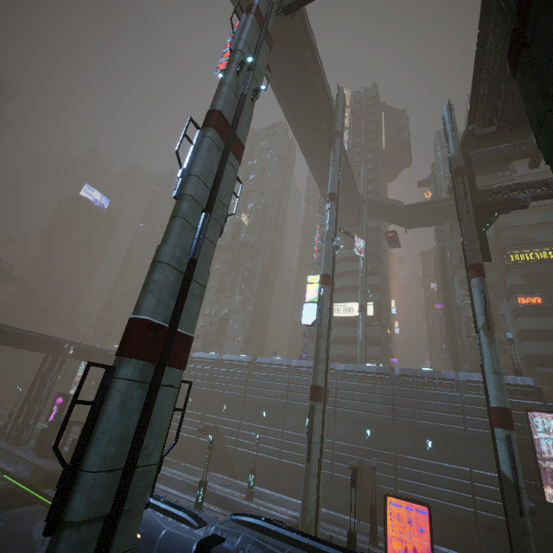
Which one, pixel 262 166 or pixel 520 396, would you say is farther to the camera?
pixel 262 166

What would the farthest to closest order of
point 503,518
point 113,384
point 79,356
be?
point 79,356
point 503,518
point 113,384

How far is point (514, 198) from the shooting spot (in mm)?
20578

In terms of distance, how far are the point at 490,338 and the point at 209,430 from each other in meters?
31.1

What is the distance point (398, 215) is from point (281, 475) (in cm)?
3981

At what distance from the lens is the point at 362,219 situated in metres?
42.7

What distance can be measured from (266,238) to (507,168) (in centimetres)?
4752

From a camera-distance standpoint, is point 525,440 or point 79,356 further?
point 79,356

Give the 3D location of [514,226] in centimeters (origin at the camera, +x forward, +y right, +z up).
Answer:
(3947, 3398, 709)

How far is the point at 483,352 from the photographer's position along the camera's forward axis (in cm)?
1714

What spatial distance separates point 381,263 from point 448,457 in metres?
33.4

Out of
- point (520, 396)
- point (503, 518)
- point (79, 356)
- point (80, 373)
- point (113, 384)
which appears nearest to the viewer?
point (113, 384)

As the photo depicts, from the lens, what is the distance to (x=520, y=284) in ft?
119

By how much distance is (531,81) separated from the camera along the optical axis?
705 cm

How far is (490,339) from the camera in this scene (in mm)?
16797

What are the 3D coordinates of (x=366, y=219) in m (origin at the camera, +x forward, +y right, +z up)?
(43.84, 14.32, 9.11)

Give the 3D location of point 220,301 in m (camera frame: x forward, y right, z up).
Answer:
(65.62, -13.23, -6.05)

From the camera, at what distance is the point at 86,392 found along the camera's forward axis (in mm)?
49844

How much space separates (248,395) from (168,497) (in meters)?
13.7

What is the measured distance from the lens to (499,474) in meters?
14.8

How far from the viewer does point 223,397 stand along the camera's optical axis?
122 ft

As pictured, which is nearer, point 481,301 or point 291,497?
point 481,301

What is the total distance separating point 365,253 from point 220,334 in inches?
1482
